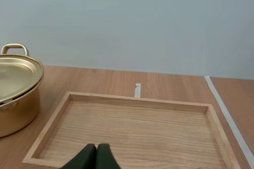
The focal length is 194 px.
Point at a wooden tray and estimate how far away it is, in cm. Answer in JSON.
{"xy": [132, 133], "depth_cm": 29.3}
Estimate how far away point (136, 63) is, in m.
0.468
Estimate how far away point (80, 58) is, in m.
0.478
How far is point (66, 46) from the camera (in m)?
0.463
